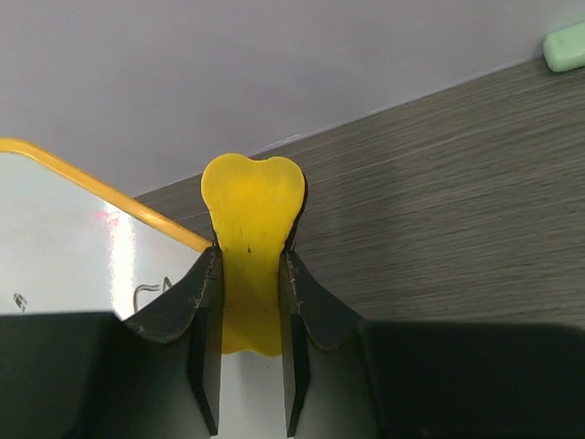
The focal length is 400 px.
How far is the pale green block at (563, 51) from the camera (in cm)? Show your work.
Physical size ≈ 2.3 cm
Edge pixels: (563, 28), (563, 72)
Apparent size = 72 - 28 = 44 px
Depth = focal length · physical size / apparent size = 400 · 2.3 / 44 = 20.9 cm
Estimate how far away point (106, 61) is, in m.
0.238
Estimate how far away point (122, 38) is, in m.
0.221
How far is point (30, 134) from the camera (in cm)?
31.3
